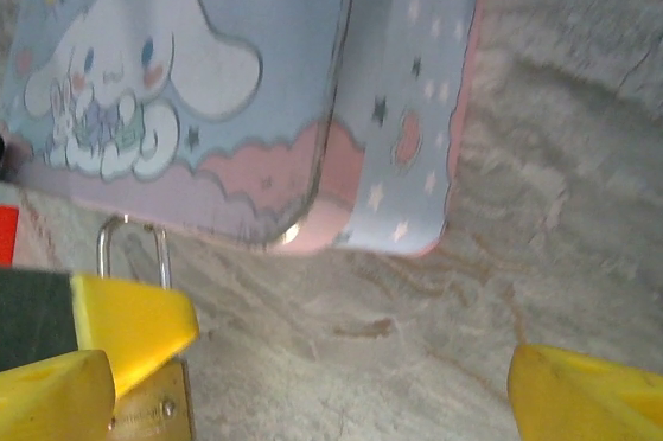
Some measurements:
If the padlock near (145, 415) were moved to the opposite side of the gripper, would it then be to the left of the gripper from the camera's view?
no
If a background remover erased everything farther away than the nearer of the padlock near (145, 415) and the thin silver shackle near (133, 249), would the padlock near (145, 415) be erased?
no
